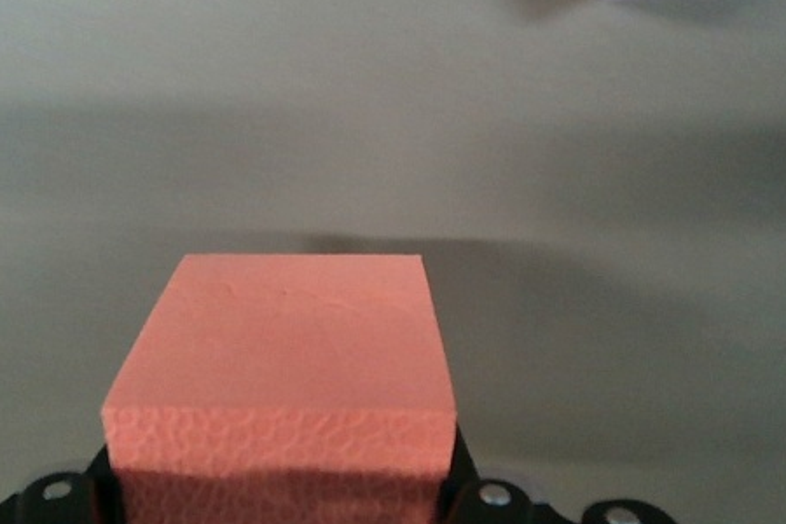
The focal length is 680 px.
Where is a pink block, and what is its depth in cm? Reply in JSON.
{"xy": [280, 413], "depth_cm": 11.2}
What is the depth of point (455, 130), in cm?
21.0
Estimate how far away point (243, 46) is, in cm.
20.9
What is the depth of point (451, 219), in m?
0.217
